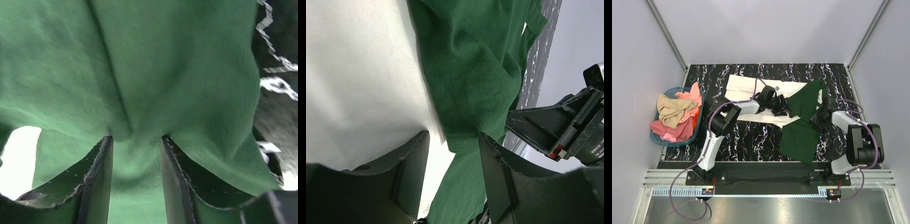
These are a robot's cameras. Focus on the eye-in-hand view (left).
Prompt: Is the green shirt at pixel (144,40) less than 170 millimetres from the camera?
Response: Yes

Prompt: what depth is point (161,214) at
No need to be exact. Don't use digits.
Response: One hundred ninety-four millimetres

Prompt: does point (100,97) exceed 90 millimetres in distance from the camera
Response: Yes

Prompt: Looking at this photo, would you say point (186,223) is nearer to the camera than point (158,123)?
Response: Yes

